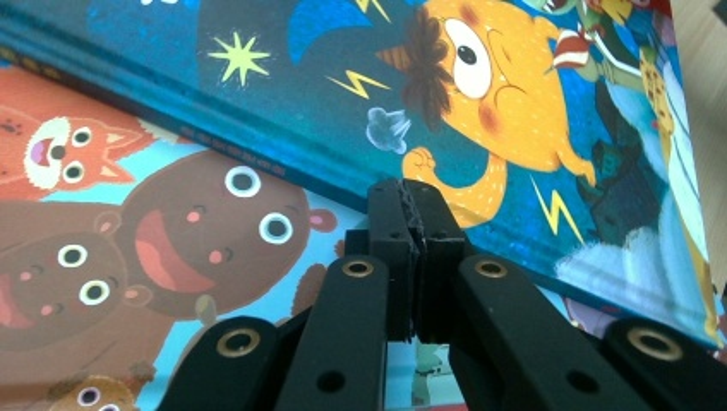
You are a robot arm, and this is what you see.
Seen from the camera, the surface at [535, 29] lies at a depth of 16.1 centimeters.
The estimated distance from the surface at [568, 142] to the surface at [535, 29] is 5.8 centimeters.
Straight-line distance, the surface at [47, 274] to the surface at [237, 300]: 4.0 centimeters.
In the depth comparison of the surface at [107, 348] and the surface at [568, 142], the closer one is the surface at [107, 348].
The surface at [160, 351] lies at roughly 8.3 centimeters from the camera.
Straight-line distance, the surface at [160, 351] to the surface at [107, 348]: 1.1 centimeters.
